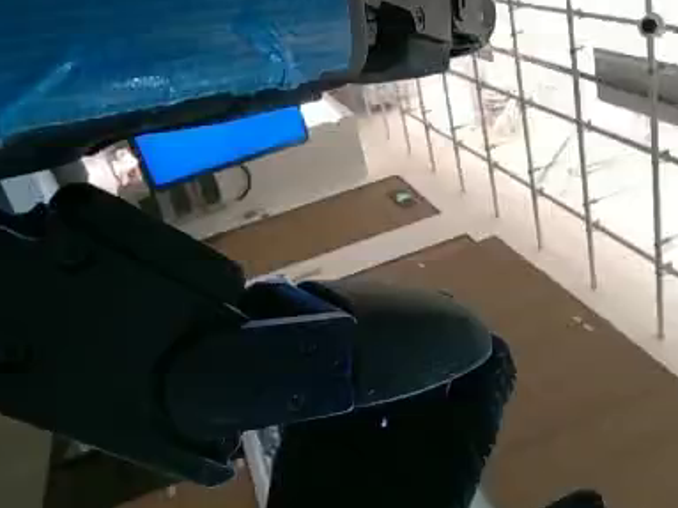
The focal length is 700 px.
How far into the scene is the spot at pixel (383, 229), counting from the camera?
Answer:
444.0 centimetres
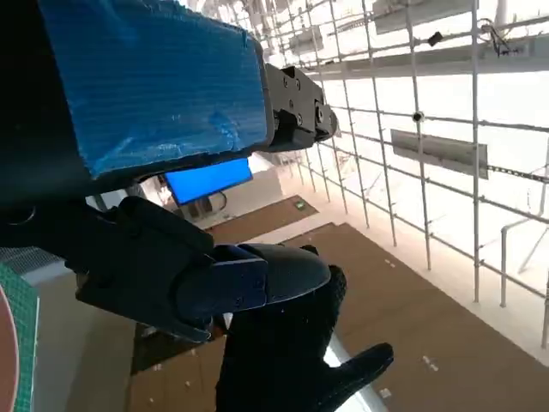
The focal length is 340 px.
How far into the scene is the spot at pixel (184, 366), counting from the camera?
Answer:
252.7 centimetres
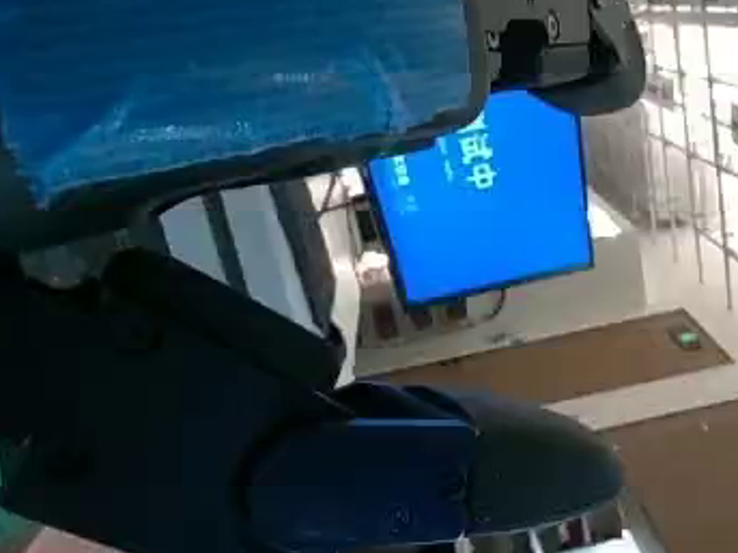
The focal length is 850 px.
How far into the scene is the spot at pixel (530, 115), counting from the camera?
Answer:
131.0 centimetres
